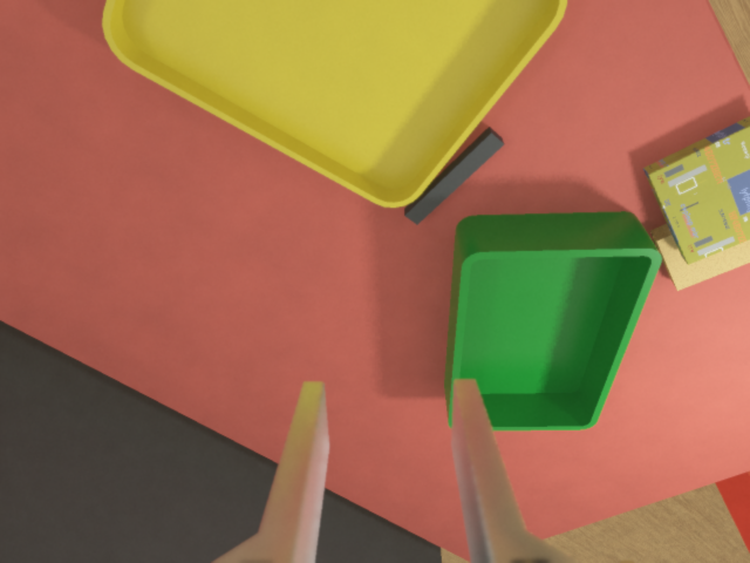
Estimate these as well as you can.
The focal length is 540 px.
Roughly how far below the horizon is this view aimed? 49°
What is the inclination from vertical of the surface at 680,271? 90°
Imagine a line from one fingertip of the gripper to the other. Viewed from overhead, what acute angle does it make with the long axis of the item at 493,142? 49°
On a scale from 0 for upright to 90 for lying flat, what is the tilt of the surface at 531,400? 0°
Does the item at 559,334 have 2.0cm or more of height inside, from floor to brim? yep
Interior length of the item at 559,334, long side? 22.1cm
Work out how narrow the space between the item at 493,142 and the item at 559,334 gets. 2.9cm
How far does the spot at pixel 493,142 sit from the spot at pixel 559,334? 22.3cm
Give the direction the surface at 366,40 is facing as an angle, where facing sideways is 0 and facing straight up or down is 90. 90°
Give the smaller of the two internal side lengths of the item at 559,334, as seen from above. 13.6cm
